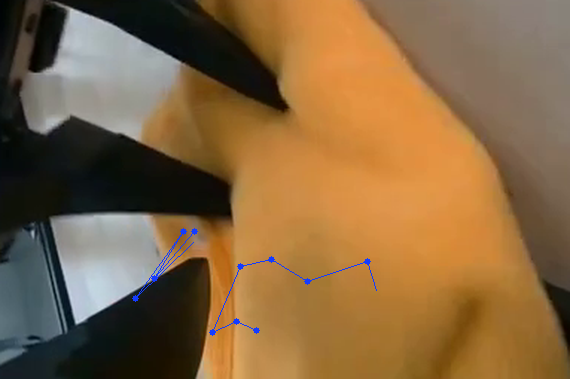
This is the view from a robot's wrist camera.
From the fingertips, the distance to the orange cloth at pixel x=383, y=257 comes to 2 centimeters.
